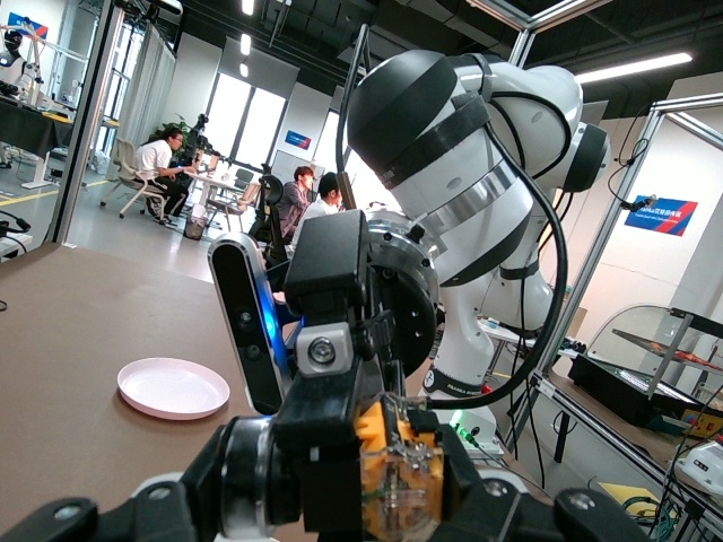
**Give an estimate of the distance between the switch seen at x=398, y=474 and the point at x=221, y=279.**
around 4.2in

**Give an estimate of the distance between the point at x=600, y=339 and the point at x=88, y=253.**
around 78.5in

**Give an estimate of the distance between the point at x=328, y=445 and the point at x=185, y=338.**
around 37.9in

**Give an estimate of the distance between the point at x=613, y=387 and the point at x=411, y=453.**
around 75.9in

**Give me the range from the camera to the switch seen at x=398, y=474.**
around 4.7in

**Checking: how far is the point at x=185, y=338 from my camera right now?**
around 39.0in

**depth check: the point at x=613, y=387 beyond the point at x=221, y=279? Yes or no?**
yes

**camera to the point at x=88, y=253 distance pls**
around 50.3in

